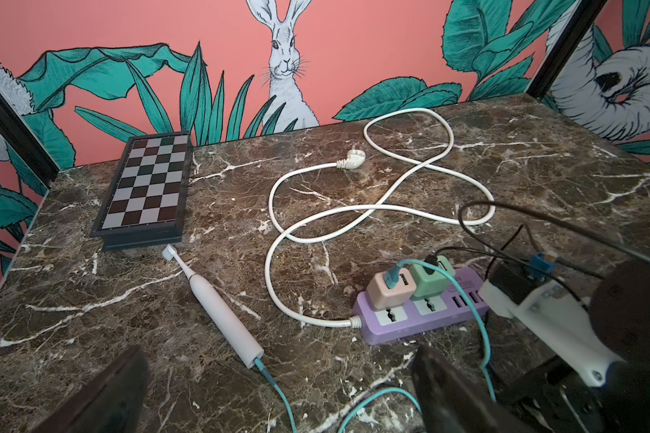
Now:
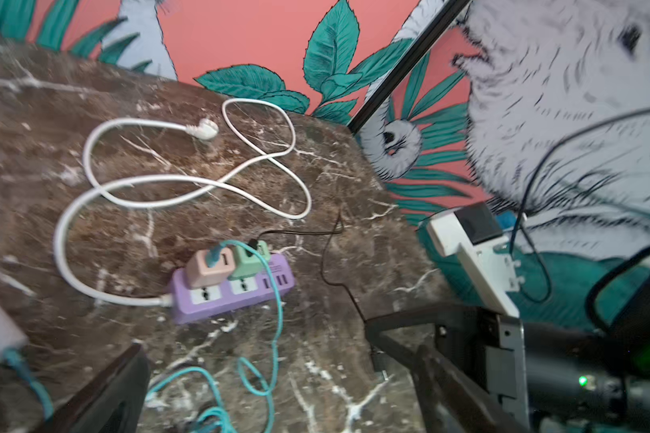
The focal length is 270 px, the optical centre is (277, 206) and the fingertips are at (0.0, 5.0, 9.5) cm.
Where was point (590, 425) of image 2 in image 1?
out of view
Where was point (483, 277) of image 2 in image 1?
out of view
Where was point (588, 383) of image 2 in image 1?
out of view
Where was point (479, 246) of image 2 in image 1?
out of view
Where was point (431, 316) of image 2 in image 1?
out of view
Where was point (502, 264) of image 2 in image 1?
out of view
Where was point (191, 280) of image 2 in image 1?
[375, 302]
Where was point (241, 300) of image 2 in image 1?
[430, 320]
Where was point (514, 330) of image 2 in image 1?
out of view
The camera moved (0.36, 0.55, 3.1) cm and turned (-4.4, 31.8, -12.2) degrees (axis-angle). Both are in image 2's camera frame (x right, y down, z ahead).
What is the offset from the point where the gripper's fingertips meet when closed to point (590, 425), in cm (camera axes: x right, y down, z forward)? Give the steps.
Match in image 1: out of view, so can't triangulate
Depth by eye ≈ 17.1 cm
Right of the camera ≈ 19.9 cm
Down from the camera ≈ 13.0 cm
Offset = (right, down, depth) − fingertips = (19.9, 13.0, 17.1) − (0.0, 5.0, 9.5) = (19.9, 8.0, 7.6) cm
If I closed now, would that point be between the fingertips? no
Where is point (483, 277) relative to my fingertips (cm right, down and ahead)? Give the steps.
Match in image 1: out of view, so can't triangulate
Depth by eye ≈ 21.2 cm
Right of the camera ≈ 16.2 cm
Down from the camera ≈ 5.3 cm
Offset = (right, down, depth) − fingertips = (16.2, 5.3, 21.2) − (0.0, 5.0, 9.5) = (16.2, 0.3, 11.7) cm
If I closed now, would that point be between the fingertips? no
